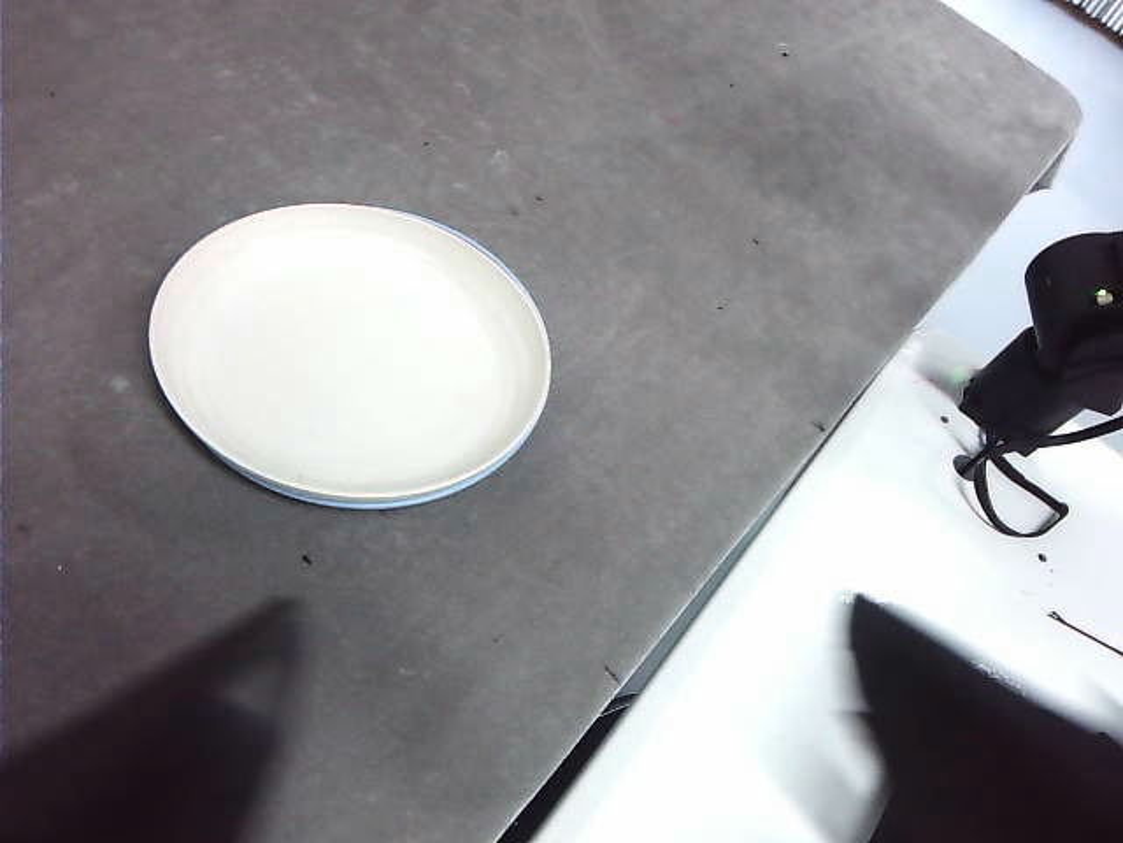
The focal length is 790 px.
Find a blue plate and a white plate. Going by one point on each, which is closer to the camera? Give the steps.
Blue plate: at (358, 501), depth ~ 39.6 cm
White plate: at (348, 353), depth ~ 44.8 cm
Compare the depths: 39.6 < 44.8
Closer to the camera: blue plate
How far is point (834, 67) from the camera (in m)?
0.749
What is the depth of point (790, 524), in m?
0.466
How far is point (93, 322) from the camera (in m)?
0.423
